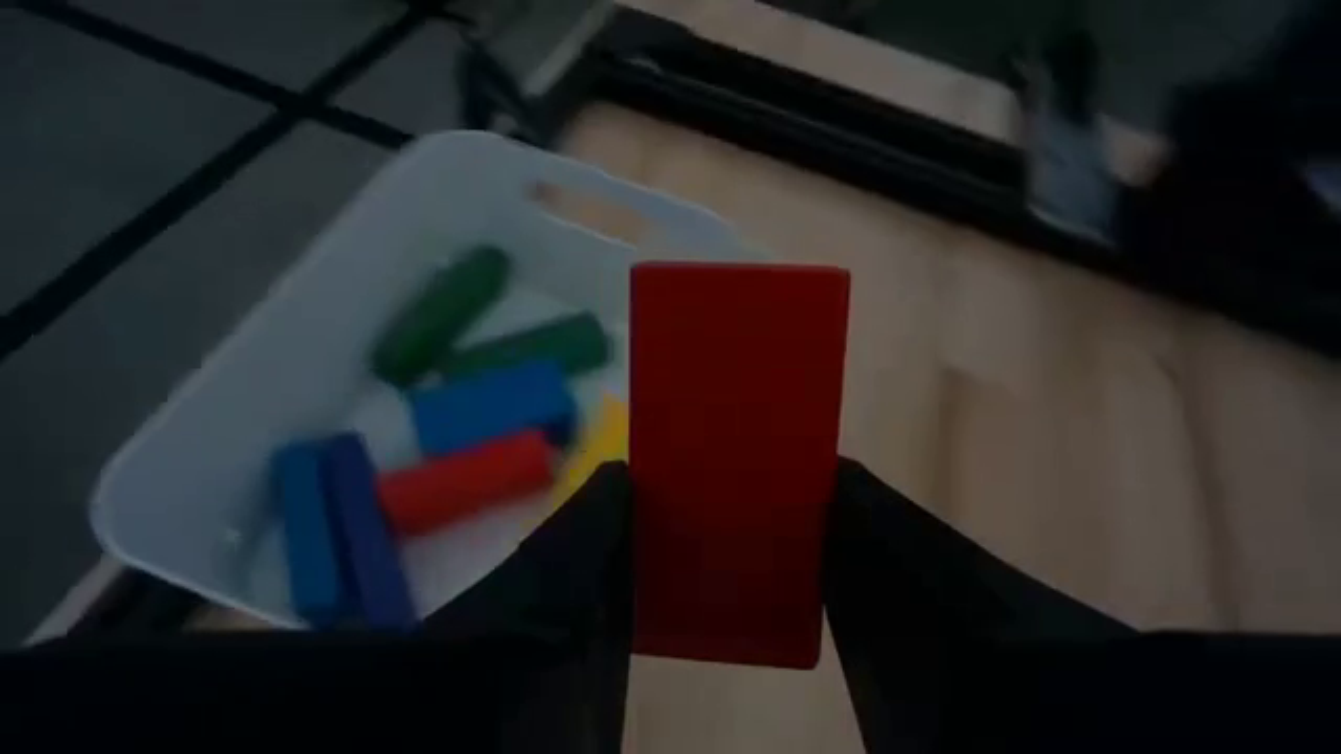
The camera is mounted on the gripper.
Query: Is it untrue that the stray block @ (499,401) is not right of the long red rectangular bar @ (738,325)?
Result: no
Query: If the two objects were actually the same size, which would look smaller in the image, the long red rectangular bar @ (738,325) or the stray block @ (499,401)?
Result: the stray block
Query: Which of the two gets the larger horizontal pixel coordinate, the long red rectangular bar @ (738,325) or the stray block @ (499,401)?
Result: the long red rectangular bar
